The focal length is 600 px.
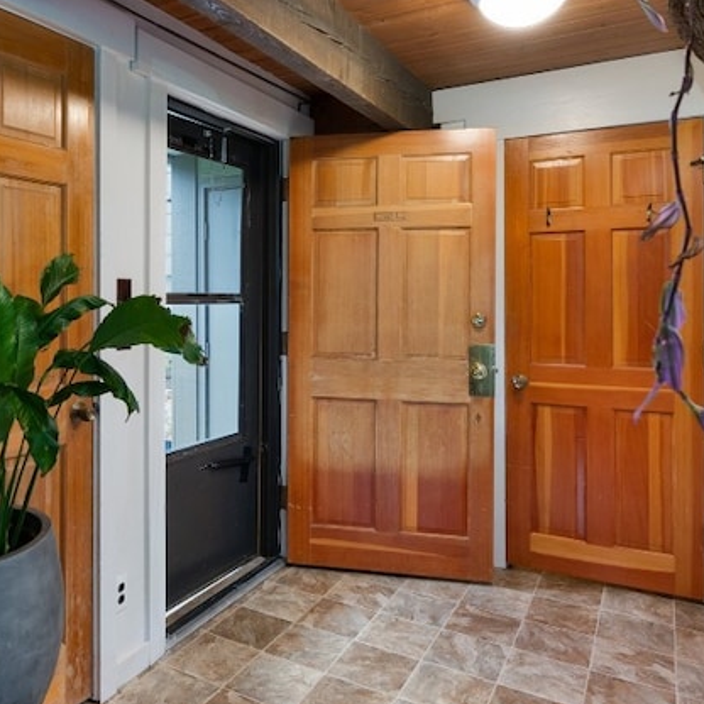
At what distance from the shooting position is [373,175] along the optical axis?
2.84m

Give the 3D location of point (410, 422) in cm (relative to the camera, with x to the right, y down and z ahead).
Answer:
(27, 32, 290)

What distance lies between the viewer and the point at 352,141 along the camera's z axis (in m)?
2.84

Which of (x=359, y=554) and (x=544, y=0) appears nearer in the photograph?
(x=544, y=0)

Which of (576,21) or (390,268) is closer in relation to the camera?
(576,21)

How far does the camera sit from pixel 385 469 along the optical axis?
2941mm

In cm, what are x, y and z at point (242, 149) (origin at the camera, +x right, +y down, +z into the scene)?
(-54, -100, 284)

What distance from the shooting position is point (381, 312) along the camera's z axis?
9.42 ft

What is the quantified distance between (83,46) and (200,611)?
2.23m

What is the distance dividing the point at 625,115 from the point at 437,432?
5.54 ft

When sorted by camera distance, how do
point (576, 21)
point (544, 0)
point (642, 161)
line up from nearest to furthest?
point (544, 0) < point (576, 21) < point (642, 161)

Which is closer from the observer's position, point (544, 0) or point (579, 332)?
point (544, 0)

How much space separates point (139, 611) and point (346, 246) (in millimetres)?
1763

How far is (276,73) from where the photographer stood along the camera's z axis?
272 centimetres

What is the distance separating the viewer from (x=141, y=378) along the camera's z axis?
6.86 feet

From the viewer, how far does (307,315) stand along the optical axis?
2.95 m

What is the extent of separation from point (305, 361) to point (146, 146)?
1310 millimetres

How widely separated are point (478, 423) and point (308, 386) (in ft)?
2.69

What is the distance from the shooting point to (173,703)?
2050mm

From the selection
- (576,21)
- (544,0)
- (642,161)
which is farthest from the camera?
(642,161)

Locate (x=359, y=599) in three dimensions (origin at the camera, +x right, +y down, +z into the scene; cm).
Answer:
(2, 108, 276)

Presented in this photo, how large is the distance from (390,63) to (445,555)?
7.41 feet

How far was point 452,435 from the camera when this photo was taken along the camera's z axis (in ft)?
9.40
